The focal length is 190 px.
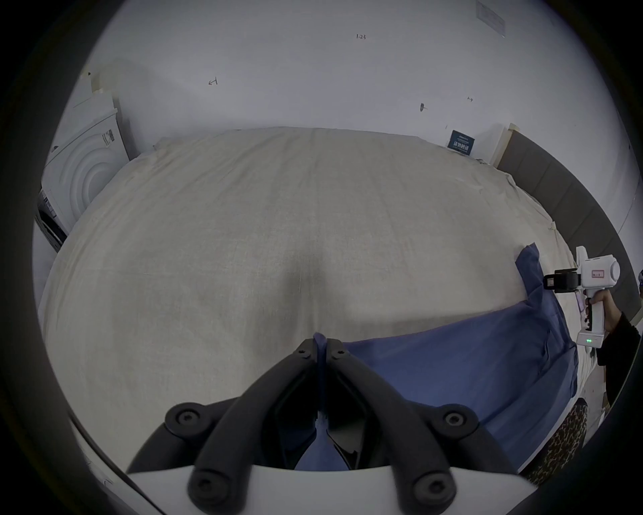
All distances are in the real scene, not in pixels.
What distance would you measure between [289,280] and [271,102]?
0.850 m

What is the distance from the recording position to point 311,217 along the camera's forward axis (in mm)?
291

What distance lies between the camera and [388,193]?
1.161 ft

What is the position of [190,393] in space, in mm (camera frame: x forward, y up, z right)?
(130, -140, -136)

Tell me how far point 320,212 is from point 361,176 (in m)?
0.165

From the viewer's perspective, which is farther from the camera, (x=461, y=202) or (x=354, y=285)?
(x=461, y=202)

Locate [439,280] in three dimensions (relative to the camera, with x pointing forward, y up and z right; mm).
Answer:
(237, -32, 168)

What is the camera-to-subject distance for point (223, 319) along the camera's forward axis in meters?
0.185

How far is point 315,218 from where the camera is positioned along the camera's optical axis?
0.951 feet

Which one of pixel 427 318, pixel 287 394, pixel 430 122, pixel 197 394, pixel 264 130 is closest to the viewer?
pixel 287 394

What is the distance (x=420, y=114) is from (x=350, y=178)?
2.391ft

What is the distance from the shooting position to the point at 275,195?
32.1 cm

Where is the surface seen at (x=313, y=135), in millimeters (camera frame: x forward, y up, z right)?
(584, 436, -29)

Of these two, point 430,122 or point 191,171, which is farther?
point 430,122

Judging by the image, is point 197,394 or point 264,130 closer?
point 197,394

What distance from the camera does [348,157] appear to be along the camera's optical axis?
45.9cm

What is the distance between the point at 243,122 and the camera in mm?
697

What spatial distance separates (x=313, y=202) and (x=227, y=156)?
1.096 feet

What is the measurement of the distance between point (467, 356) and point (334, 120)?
0.939 m

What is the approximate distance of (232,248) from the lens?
0.802 ft

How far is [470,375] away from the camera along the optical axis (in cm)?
14.9

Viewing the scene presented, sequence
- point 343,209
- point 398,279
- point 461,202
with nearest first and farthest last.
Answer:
point 398,279 < point 343,209 < point 461,202

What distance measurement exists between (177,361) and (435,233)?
419 millimetres
